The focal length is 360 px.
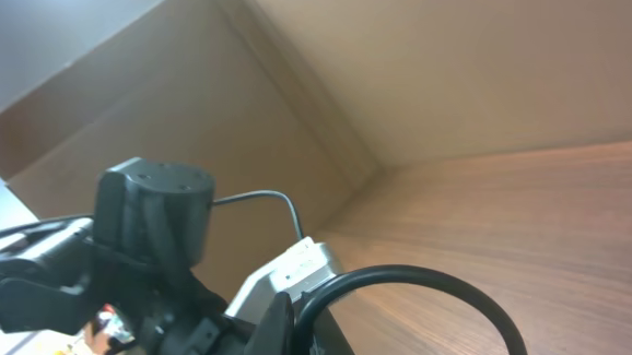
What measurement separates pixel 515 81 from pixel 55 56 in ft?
3.393

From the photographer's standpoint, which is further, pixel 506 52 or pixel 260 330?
pixel 506 52

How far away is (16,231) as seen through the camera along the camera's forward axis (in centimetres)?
25.2

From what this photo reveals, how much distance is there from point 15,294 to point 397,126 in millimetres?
791

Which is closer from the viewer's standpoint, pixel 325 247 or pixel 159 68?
pixel 325 247

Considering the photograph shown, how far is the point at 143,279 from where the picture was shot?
227 mm

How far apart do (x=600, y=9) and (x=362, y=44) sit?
1.421ft

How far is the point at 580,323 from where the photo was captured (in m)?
0.333

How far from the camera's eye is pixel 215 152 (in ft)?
3.094

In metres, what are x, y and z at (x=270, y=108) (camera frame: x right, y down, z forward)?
(-0.129, -0.193, 0.992)

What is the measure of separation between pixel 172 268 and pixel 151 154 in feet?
2.536

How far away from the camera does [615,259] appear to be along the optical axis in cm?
36.5

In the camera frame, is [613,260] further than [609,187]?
No

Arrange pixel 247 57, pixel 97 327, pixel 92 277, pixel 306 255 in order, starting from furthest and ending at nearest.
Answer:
1. pixel 97 327
2. pixel 247 57
3. pixel 92 277
4. pixel 306 255

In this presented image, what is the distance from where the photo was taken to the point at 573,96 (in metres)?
0.514

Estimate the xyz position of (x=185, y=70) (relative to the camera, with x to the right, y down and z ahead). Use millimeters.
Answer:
(-354, -290, 943)

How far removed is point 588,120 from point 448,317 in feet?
1.142

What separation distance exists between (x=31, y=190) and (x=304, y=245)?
0.921 m

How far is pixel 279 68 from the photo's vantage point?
100.7cm

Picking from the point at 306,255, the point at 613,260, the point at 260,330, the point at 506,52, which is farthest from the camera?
the point at 506,52

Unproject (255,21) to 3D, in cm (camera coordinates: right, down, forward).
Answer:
(-17.4, -44.5, 100.1)

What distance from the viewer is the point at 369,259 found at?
679 millimetres

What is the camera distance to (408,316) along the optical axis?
0.484 m
